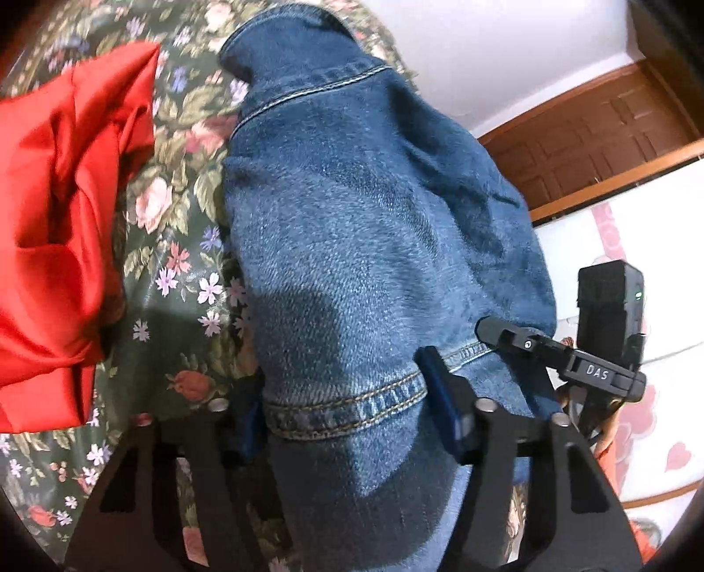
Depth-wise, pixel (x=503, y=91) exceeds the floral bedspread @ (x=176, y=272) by 1185 mm.
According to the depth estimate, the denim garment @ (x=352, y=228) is 108 mm from the camera.
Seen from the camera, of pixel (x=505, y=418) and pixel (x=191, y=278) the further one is pixel (x=191, y=278).
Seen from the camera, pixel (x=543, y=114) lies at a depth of 1296 mm.
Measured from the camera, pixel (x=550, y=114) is 1254 mm away.
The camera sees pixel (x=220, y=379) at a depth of 132 mm.
